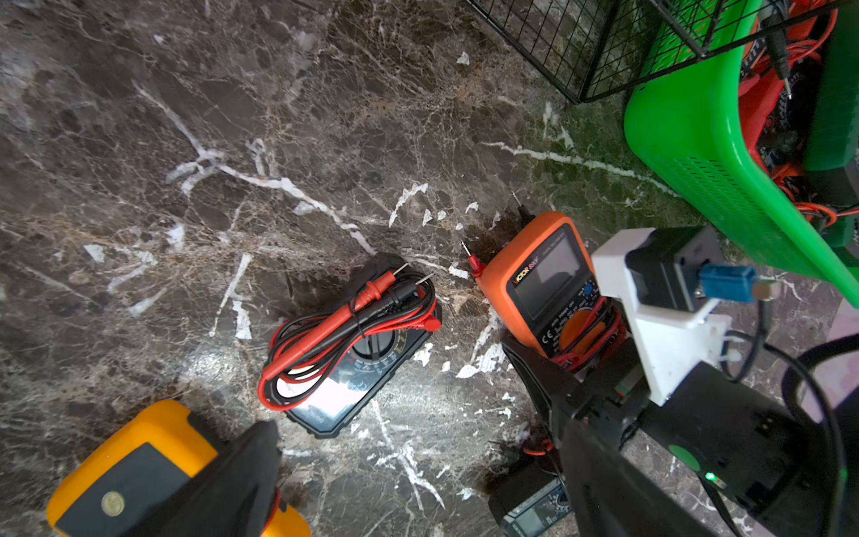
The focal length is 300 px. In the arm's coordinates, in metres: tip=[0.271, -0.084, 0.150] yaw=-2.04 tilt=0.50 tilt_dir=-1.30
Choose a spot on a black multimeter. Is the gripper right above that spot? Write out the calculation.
Black multimeter: pixel (347, 343)
Going straight down, the gripper lands at: (361, 337)
Error right in the image ≈ -0.008 m
Error up in the image ≈ -0.002 m
Image right, in the arm's axes = (cos(yaw), sin(yaw)) = (cos(-2.04), sin(-2.04)) = (-0.452, -0.892)
Image up, in the arm's axes = (-sin(yaw), cos(yaw)) = (0.892, -0.452)
Move = error right × image right + error up × image up = -0.008 × (-0.452, -0.892) + (-0.002) × (0.892, -0.452) = (0.002, 0.008) m
Target = tip + move = (0.271, -0.084) + (0.002, 0.008) = (0.273, -0.076) m
Length of the move = √(0.002² + 0.008²) = 0.008 m
Lined up (within 0.02 m)? 0.008 < 0.02, so yes
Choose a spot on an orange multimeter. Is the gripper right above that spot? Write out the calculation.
Orange multimeter: pixel (544, 287)
Going straight down, the gripper lands at: (361, 337)
Error right in the image ≈ 0.136 m
Error up in the image ≈ 0.020 m
Image right, in the arm's axes = (cos(yaw), sin(yaw)) = (cos(-2.04), sin(-2.04)) = (-0.452, -0.892)
Image up, in the arm's axes = (-sin(yaw), cos(yaw)) = (0.892, -0.452)
Move = error right × image right + error up × image up = 0.136 × (-0.452, -0.892) + 0.020 × (0.892, -0.452) = (-0.044, -0.130) m
Target = tip + move = (0.271, -0.084) + (-0.044, -0.130) = (0.227, -0.214) m
Length of the move = √((-0.044)² + (-0.130)²) = 0.137 m
Lined up (within 0.02 m)? 0.137 ≥ 0.02, so no
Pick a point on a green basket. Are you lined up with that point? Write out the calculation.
Green basket: pixel (696, 153)
Going straight down, the gripper lands at: (361, 337)
Error right in the image ≈ 0.253 m
Error up in the image ≈ 0.112 m
Image right, in the arm's axes = (cos(yaw), sin(yaw)) = (cos(-2.04), sin(-2.04)) = (-0.452, -0.892)
Image up, in the arm's axes = (-sin(yaw), cos(yaw)) = (0.892, -0.452)
Move = error right × image right + error up × image up = 0.253 × (-0.452, -0.892) + 0.112 × (0.892, -0.452) = (-0.014, -0.276) m
Target = tip + move = (0.271, -0.084) + (-0.014, -0.276) = (0.257, -0.360) m
Length of the move = √((-0.014)² + (-0.276)²) = 0.276 m
Lined up (within 0.02 m)? 0.276 ≥ 0.02, so no
